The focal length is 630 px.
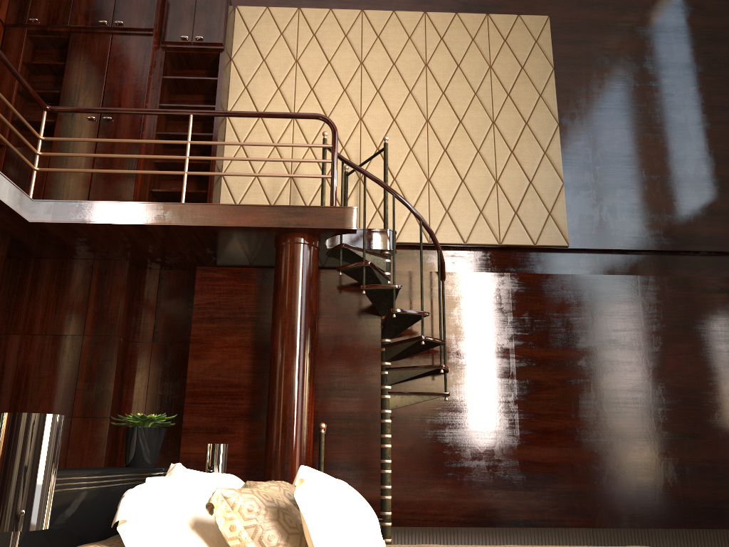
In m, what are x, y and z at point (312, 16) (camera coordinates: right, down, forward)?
(-0.49, -2.45, 6.00)

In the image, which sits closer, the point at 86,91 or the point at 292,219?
the point at 292,219

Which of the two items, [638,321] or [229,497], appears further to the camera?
[638,321]

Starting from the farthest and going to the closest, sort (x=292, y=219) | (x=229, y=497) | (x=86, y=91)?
(x=86, y=91), (x=292, y=219), (x=229, y=497)

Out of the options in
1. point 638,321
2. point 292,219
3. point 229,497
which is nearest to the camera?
point 229,497

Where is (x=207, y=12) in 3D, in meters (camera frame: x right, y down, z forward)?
(-1.39, -2.32, 5.61)

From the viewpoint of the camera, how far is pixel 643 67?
6.00m

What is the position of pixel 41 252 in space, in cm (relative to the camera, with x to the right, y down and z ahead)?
(-247, -16, 484)

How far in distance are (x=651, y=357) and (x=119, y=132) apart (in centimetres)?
447

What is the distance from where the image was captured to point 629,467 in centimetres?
437

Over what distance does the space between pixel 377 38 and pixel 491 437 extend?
3.78 meters

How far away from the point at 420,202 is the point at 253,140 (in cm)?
158

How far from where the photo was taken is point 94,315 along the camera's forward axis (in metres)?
4.87

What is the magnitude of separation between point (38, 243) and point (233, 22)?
8.98 feet

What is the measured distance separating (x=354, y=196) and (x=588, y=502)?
2993 millimetres

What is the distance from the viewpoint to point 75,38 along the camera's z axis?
17.5 ft

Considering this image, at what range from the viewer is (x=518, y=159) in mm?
5644

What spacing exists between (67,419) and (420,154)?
3.56 meters

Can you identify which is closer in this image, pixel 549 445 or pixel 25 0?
pixel 549 445

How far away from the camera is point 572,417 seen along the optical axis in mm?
4458

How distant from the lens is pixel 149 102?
528cm

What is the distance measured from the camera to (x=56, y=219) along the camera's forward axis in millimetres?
4236

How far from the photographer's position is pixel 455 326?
4.62 m
